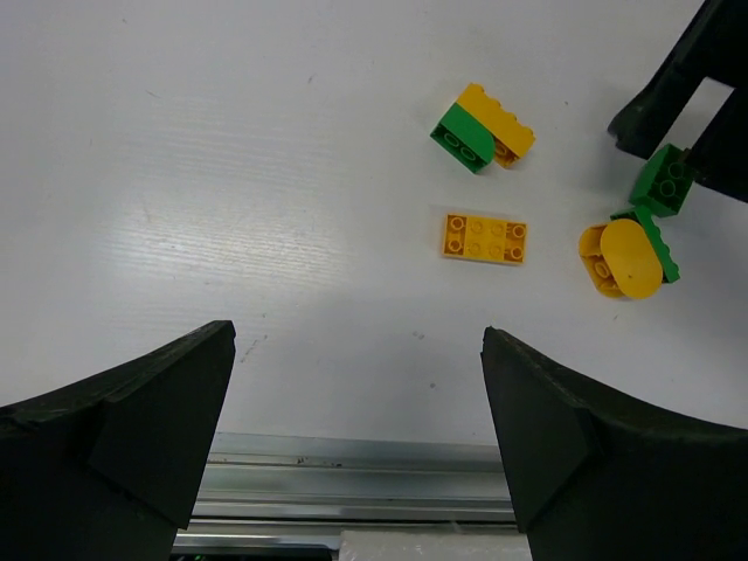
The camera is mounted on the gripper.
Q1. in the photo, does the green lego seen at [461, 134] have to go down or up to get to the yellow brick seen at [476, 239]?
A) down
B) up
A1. A

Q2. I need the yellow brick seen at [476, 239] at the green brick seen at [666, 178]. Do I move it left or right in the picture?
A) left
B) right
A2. B

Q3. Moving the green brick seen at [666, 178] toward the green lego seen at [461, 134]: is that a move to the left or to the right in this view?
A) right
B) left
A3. B

